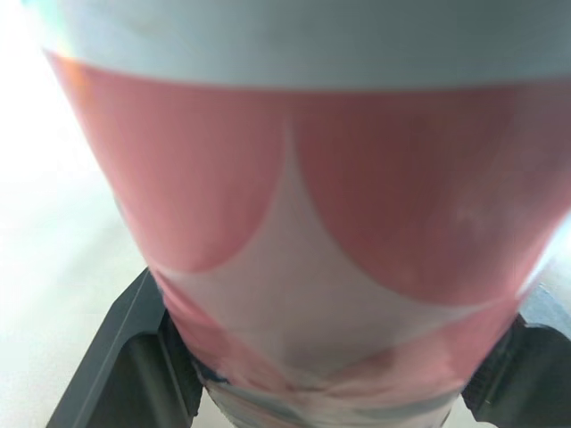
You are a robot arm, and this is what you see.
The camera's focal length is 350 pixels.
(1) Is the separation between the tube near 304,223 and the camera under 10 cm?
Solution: yes
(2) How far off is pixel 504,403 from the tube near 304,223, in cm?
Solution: Around 5.4 cm.
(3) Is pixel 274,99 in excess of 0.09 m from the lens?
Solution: no
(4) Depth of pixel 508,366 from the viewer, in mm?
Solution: About 63 mm.
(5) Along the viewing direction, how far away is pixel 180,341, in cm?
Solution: Roughly 6.4 cm from the viewpoint.
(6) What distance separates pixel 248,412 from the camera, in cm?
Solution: Around 6.6 cm.
